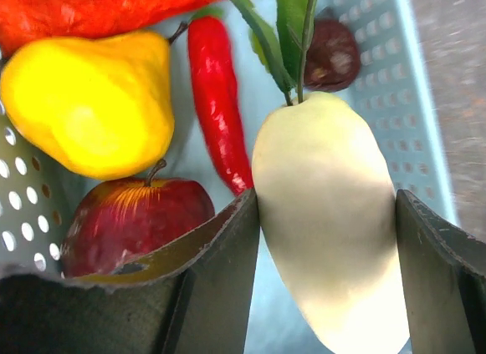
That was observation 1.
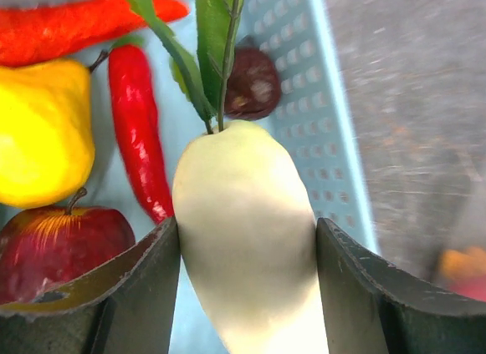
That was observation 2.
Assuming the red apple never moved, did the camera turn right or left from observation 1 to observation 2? right
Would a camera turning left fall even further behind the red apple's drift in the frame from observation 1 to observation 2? no
